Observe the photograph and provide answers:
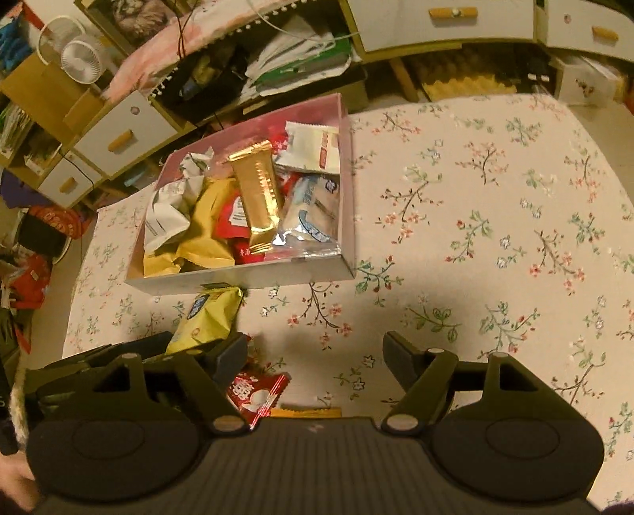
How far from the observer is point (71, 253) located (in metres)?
1.167

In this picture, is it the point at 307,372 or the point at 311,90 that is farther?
the point at 311,90

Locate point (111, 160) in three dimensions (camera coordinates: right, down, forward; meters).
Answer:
(-0.673, -0.359, 0.760)

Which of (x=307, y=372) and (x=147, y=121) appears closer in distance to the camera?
(x=307, y=372)

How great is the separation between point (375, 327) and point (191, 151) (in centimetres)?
31.9

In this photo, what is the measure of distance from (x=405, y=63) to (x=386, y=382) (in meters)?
0.908

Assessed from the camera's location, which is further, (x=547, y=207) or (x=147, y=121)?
(x=147, y=121)

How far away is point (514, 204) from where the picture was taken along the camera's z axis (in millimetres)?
205

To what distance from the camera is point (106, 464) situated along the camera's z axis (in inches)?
1.38

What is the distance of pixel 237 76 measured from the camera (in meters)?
0.615

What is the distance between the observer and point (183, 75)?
1.808ft

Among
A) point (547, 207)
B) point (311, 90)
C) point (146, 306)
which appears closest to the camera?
point (547, 207)

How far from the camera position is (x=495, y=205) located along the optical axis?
0.212 m

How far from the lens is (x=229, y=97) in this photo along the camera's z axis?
0.635 meters

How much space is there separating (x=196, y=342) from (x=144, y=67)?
2.366 feet

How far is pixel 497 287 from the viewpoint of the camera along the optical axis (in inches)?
7.41

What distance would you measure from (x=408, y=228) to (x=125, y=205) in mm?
467

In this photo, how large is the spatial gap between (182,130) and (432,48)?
0.698 metres

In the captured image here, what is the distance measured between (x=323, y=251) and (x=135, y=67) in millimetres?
768

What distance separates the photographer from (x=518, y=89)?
0.571 meters

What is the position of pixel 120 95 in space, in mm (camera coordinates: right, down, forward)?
(-521, -464, 559)

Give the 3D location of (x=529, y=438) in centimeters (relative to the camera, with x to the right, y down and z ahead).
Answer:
(4.5, 3.6, 4.2)

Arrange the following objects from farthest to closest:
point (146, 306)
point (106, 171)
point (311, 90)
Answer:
1. point (106, 171)
2. point (311, 90)
3. point (146, 306)
